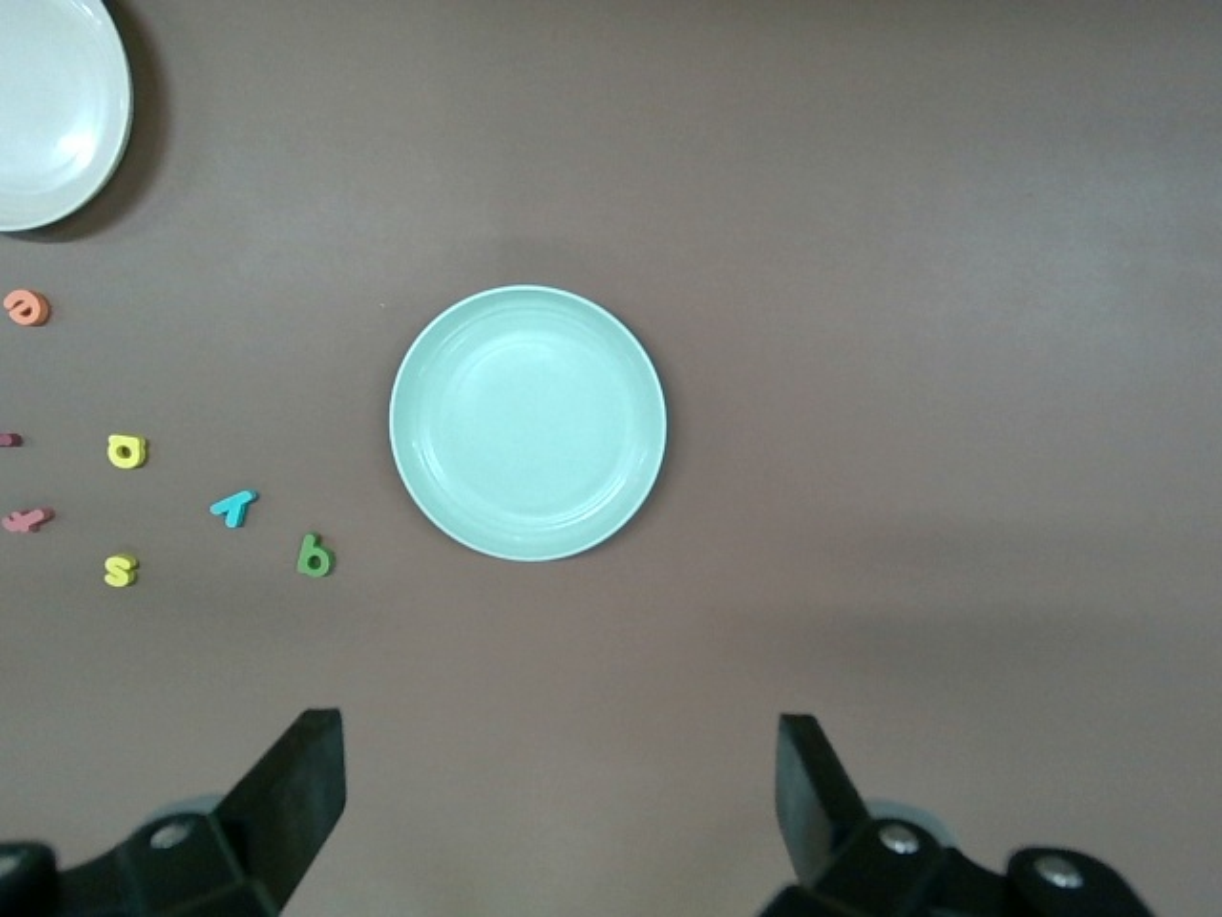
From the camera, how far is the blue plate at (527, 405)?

It's about 55 centimeters away.

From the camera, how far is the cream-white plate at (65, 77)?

It's about 52 centimeters away.

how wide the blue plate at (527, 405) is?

Around 20 centimeters across.

